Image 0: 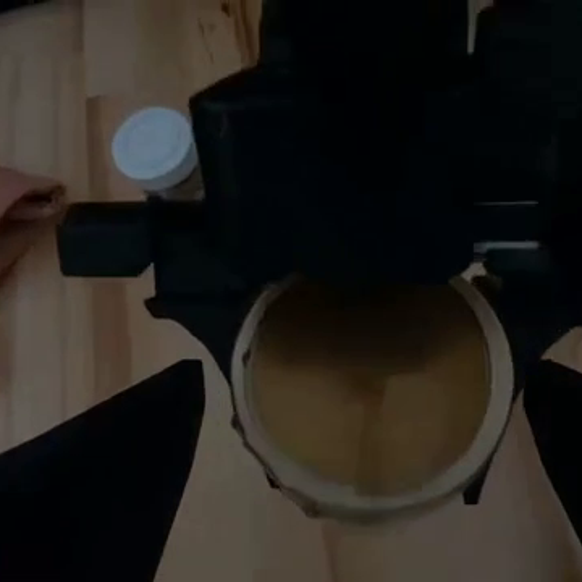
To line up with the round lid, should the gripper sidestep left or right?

left

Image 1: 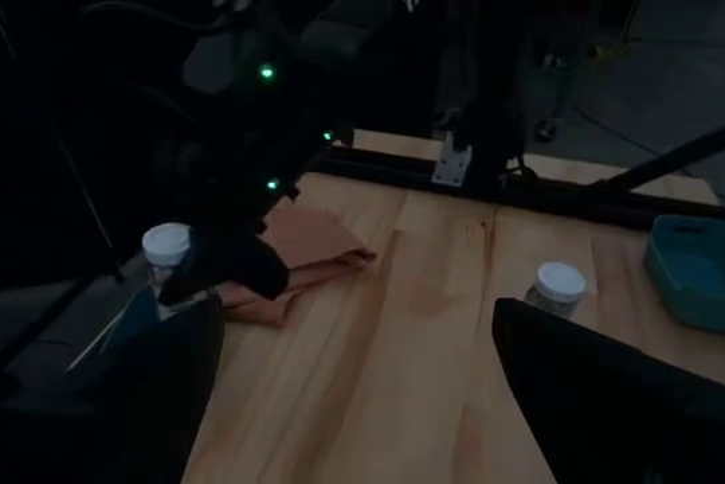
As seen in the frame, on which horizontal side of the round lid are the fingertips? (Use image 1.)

left

